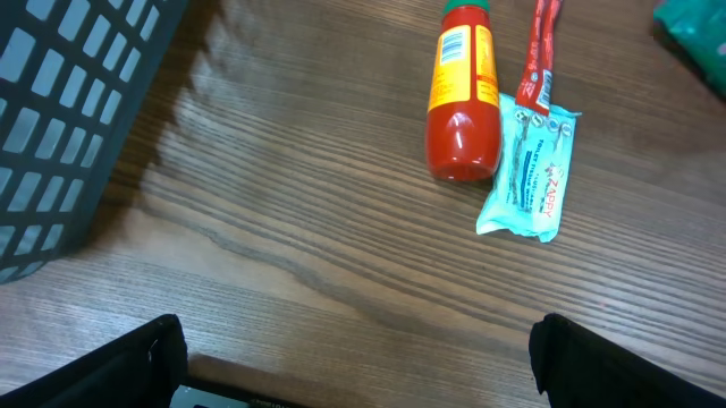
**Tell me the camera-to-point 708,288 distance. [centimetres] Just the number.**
33.5

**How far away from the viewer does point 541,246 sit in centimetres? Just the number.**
33.4

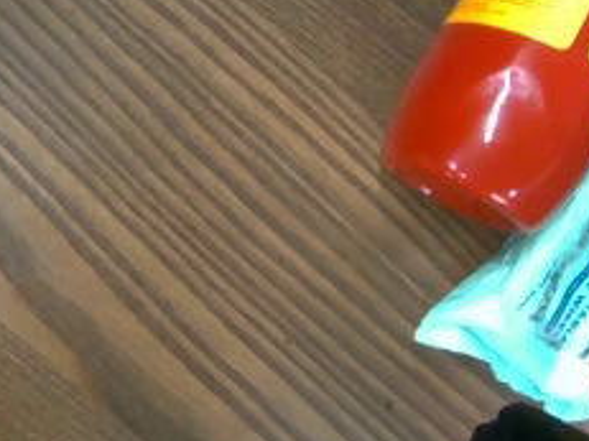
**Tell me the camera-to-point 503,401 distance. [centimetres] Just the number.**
34.8

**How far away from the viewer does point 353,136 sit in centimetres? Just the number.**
32.0

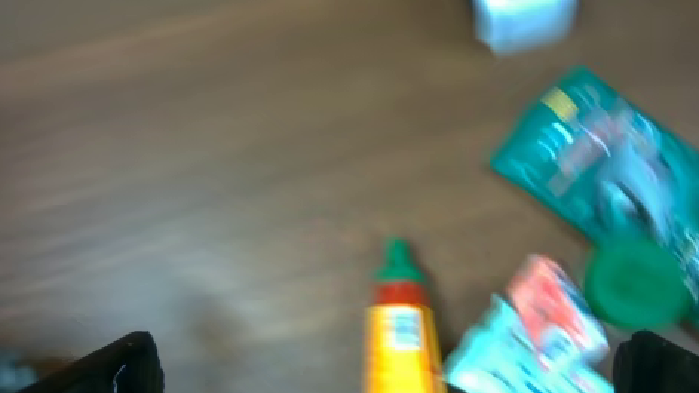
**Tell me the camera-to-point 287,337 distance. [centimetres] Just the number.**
43.0

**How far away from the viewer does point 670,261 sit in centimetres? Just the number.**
31.4

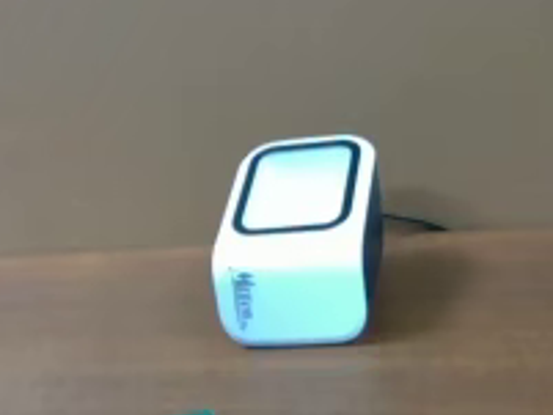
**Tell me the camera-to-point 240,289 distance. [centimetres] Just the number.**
50.8

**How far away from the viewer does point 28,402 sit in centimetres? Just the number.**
51.5

